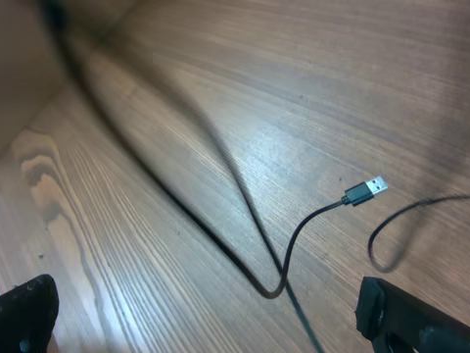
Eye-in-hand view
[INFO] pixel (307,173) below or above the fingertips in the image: Above
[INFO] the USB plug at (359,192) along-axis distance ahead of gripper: 24cm
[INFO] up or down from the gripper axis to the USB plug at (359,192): Down
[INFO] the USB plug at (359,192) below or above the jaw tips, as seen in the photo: Above
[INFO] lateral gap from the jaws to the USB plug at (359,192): Right: 16cm
